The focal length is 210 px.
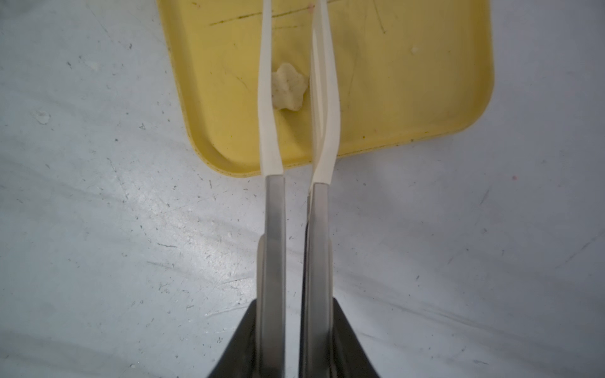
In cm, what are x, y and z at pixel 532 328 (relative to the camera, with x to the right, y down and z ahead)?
(22.2, 12.1, 19.7)

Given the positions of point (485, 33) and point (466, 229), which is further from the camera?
point (466, 229)

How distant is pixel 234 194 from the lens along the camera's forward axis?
157 millimetres

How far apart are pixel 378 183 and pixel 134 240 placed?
0.611 ft

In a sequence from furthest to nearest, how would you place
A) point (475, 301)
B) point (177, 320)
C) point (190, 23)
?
1. point (475, 301)
2. point (177, 320)
3. point (190, 23)

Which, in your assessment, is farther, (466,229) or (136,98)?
(466,229)

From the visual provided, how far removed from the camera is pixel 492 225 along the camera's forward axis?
0.181 m

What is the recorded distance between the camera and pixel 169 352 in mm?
164

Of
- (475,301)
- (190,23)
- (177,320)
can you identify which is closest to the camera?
(190,23)

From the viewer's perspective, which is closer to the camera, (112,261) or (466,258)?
(112,261)

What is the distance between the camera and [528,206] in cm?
18.2

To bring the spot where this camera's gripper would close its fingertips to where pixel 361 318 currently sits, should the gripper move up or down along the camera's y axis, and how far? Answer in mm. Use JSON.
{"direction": "down", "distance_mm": 50}

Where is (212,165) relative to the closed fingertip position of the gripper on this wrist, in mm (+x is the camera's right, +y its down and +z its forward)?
(-54, -65, 44)

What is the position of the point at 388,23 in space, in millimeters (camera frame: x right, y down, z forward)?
(67, -111, 152)

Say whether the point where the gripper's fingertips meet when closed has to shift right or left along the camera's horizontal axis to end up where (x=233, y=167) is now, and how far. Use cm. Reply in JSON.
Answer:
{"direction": "left", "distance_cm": 4.3}

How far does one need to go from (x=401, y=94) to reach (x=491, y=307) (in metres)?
0.194

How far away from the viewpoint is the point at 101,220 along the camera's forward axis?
15.0 cm

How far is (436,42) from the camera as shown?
15.7cm

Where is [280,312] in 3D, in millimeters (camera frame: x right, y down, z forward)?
(-4, 35, 65)

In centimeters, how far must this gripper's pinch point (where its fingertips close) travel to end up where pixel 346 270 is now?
8.7

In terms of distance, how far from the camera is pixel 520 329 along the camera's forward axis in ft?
0.641

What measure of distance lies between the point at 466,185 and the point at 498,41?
106 mm

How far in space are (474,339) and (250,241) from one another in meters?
0.218

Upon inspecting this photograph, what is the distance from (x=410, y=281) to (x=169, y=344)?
0.652ft

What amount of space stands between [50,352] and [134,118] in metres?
0.173

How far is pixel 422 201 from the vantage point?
0.172 metres

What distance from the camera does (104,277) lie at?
0.154 m
